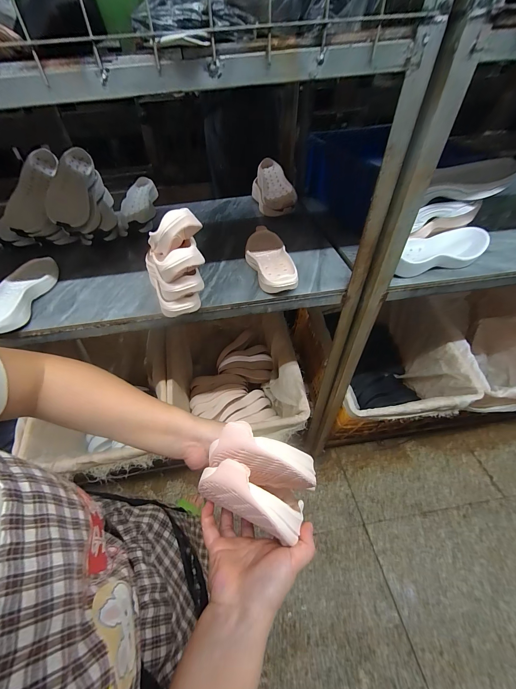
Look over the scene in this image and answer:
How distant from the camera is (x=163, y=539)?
369mm

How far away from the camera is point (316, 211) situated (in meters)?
0.972

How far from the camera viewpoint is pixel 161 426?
0.328m

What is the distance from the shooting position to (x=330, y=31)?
34.9 cm

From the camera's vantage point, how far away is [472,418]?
4.280 ft

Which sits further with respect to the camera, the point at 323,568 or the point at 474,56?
the point at 323,568

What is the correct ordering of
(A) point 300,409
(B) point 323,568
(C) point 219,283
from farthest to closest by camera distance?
(B) point 323,568
(A) point 300,409
(C) point 219,283

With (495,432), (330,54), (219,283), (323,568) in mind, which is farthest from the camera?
(495,432)

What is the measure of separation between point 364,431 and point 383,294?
71.6cm

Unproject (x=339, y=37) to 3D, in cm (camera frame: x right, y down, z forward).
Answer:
(9.9, -37.9, 35.7)

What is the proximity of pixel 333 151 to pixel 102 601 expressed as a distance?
3.813ft

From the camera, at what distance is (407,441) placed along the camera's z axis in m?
1.396

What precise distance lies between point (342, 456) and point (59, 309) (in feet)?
4.167

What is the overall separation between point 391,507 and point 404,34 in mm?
1405

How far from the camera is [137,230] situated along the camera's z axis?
82.4cm

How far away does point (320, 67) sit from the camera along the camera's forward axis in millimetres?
366

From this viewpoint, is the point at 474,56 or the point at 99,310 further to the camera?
the point at 99,310

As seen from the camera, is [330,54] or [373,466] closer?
[330,54]

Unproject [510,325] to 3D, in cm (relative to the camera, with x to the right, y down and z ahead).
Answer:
(109.8, -8.0, 128.6)

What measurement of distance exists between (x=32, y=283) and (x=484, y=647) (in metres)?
1.738

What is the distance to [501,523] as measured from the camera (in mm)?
1164

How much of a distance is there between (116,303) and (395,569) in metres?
1.314

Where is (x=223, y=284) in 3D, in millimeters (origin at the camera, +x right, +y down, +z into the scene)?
(-88, -144, 670)
